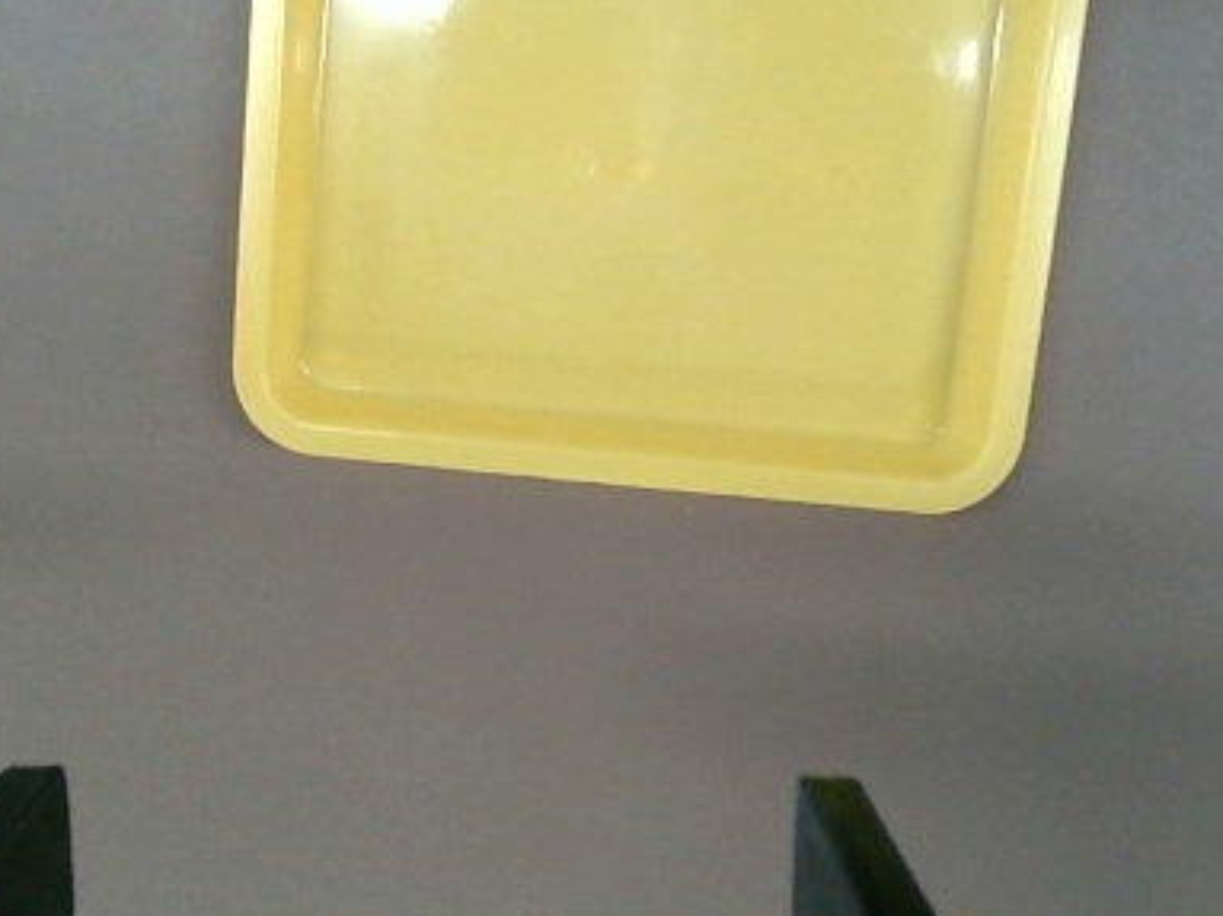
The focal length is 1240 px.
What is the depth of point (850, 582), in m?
0.554
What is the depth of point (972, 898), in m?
0.571
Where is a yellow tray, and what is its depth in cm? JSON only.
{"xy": [665, 157], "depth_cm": 53.2}
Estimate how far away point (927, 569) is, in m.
0.551
